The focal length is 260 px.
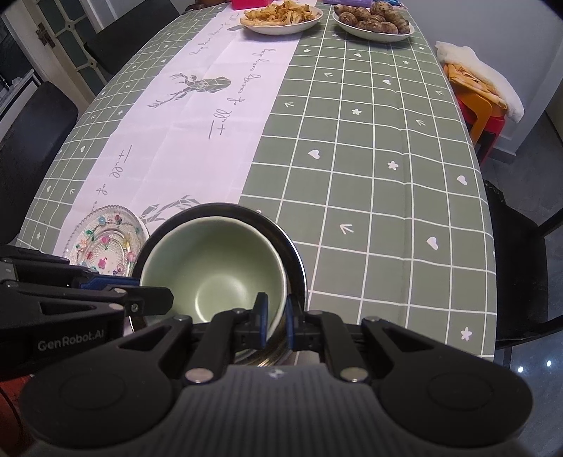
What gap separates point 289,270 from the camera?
152 mm

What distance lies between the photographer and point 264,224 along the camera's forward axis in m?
0.161

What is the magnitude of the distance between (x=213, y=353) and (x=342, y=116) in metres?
0.361

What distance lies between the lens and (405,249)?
0.257m

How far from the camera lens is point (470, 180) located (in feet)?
0.907

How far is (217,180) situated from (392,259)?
225mm

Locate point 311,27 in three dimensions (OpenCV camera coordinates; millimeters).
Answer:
(81, -502, 483)

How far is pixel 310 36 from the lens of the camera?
1.512 feet

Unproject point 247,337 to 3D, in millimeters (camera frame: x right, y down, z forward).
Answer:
(-11, 38, 94)

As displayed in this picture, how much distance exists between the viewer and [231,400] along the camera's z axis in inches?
1.90

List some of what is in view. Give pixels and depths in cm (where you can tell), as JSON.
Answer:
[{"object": "green checked cloth", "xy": [369, 158], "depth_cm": 30.8}, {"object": "steel bowl", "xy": [295, 253]}]

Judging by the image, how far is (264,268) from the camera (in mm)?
167

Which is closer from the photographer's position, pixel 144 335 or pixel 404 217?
pixel 144 335

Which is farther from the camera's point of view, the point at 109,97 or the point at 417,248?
the point at 109,97

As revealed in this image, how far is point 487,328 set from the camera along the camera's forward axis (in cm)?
20.7

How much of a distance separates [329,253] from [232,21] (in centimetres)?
70.8

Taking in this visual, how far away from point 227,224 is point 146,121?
0.365 meters

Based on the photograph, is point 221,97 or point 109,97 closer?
point 221,97
